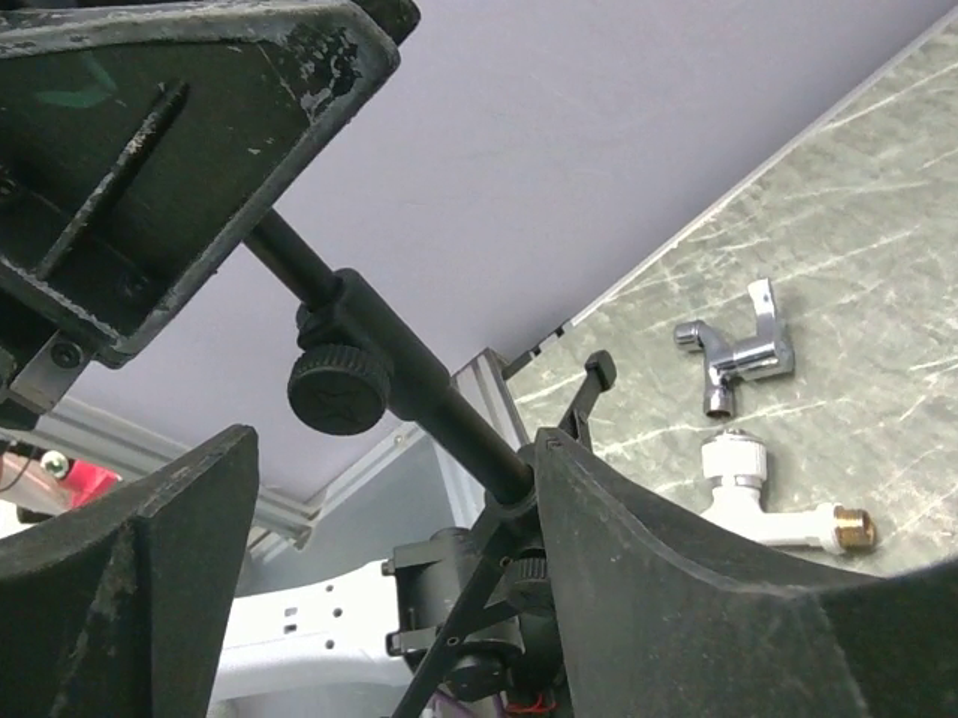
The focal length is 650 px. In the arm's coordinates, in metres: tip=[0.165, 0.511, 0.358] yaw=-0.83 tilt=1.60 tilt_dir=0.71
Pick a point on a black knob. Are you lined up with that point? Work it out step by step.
Black knob: pixel (339, 382)
Going straight down, the gripper lands at: (393, 437)
Gap right in the picture ≈ 0.000 m
Gap up in the picture ≈ 0.006 m
Picture right, in the arm's axes = (cos(yaw), sin(yaw)) = (cos(-0.83), sin(-0.83)) = (0.675, -0.738)
Picture up, in the arm's axes = (-sin(yaw), cos(yaw)) = (0.738, 0.675)
Move = gap right * picture right + gap up * picture up = 0.000 * (0.675, -0.738) + 0.006 * (0.738, 0.675) = (0.004, 0.004) m
Goal = tip + move = (0.165, 0.511) + (0.004, 0.004) = (0.169, 0.515) m
Distance to move = sqrt(0.004^2 + 0.004^2) = 0.006 m
Lined up (within 0.02 m)? 0.006 < 0.02, so yes
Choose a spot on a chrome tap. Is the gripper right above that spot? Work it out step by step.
Chrome tap: pixel (749, 359)
Going straight down, the gripper lands at: (393, 437)
Gap right in the picture ≈ 0.024 m
Gap up in the picture ≈ 0.211 m
Picture right, in the arm's axes = (cos(yaw), sin(yaw)) = (cos(-0.83), sin(-0.83)) = (0.675, -0.738)
Picture up, in the arm's axes = (-sin(yaw), cos(yaw)) = (0.738, 0.675)
Move = gap right * picture right + gap up * picture up = 0.024 * (0.675, -0.738) + 0.211 * (0.738, 0.675) = (0.172, 0.125) m
Goal = tip + move = (0.165, 0.511) + (0.172, 0.125) = (0.337, 0.636) m
Distance to move = sqrt(0.172^2 + 0.125^2) = 0.213 m
Lined up (within 0.02 m)? 0.213 >= 0.02, so no
